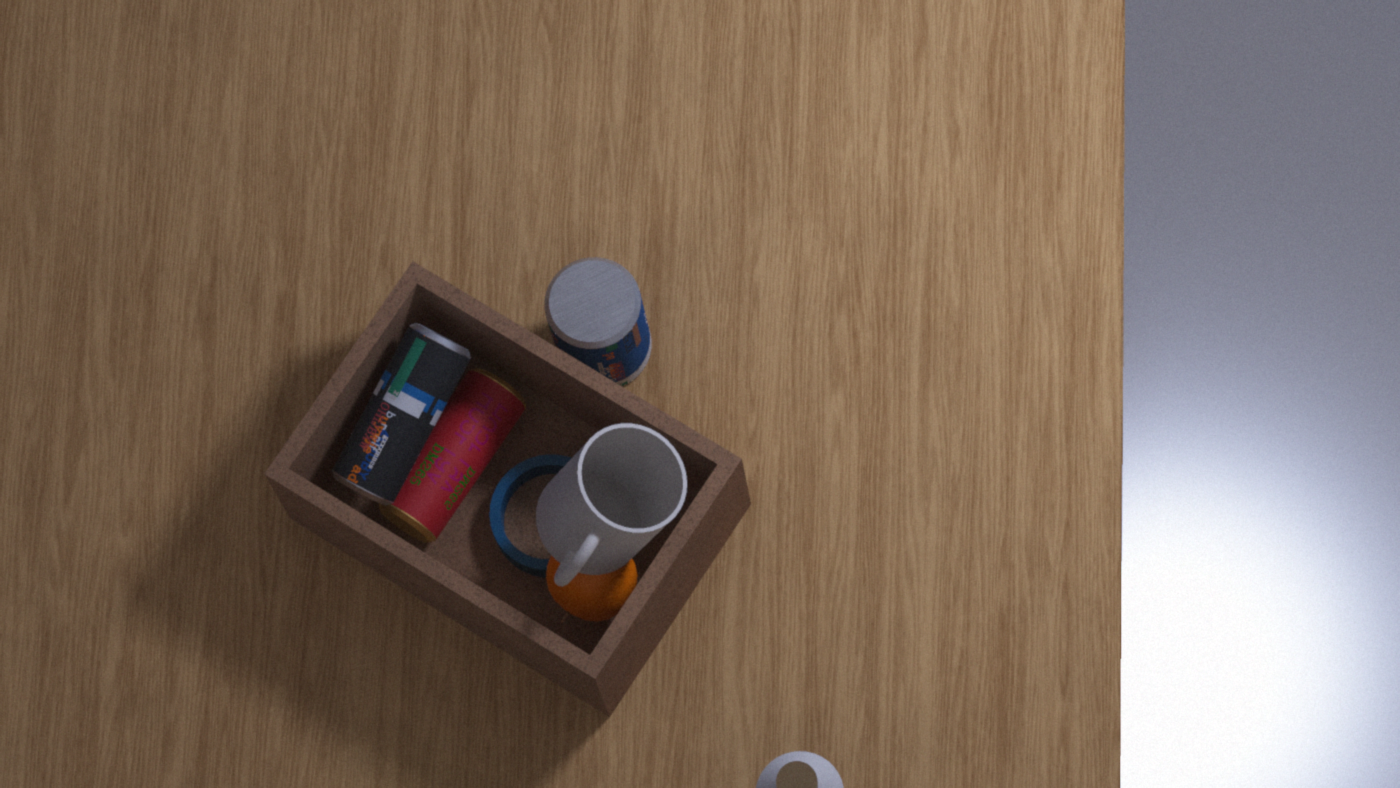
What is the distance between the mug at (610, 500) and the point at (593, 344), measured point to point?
approximately 12cm
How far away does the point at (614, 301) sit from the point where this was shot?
approximately 324cm
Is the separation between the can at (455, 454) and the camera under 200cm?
no
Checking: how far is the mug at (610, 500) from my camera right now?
approximately 322cm
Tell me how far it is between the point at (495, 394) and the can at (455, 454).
approximately 6cm
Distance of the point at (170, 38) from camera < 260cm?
no
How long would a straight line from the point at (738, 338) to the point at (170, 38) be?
approximately 53cm
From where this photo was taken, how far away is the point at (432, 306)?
approximately 328cm
